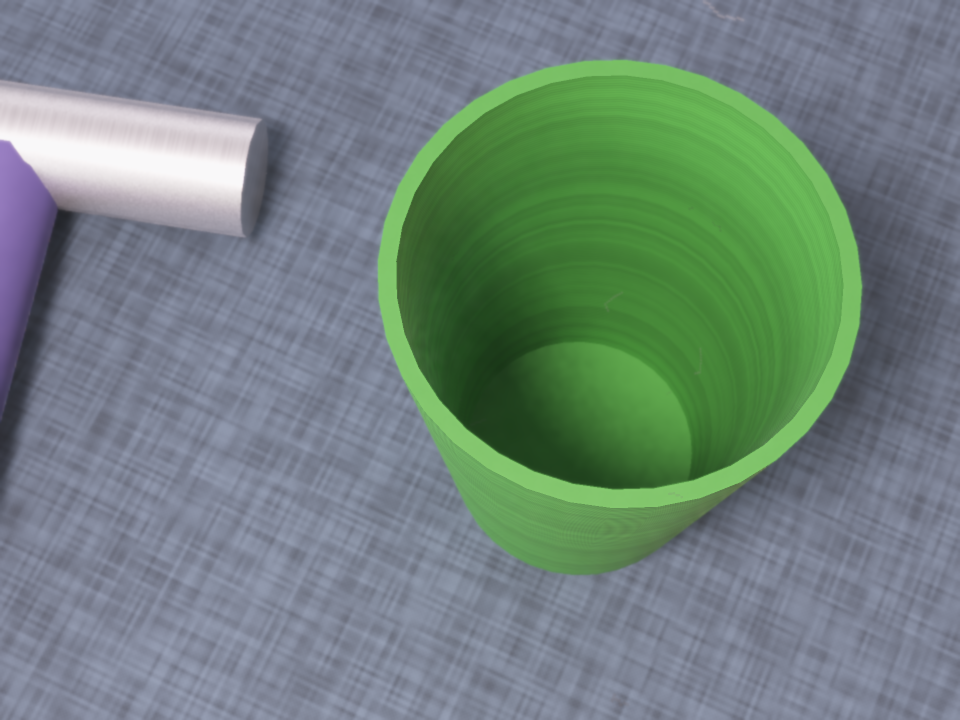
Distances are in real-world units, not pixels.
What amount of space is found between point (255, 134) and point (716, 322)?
0.368 feet

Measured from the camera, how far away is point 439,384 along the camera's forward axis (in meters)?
0.322

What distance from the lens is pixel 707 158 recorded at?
0.298 m

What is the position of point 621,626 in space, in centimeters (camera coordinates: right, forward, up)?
(3.0, 35.7, -5.7)

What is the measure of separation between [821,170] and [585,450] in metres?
0.107

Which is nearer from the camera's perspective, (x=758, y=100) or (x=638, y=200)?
(x=638, y=200)

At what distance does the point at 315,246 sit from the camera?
386 mm

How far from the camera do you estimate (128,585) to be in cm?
35.9

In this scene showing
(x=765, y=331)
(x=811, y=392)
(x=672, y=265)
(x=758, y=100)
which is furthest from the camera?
(x=758, y=100)

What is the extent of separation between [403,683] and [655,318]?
0.094 m

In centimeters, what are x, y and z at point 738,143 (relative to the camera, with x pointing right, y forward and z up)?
(4.5, 28.9, 3.8)

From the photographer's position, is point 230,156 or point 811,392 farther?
point 230,156

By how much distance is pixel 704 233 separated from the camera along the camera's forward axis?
0.318m

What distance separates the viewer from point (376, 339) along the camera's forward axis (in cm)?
37.9

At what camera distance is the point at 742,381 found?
12.93 inches

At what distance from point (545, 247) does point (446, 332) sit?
0.091ft

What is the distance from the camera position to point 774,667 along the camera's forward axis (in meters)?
0.355

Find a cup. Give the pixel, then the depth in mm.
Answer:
(614, 304), 357 mm
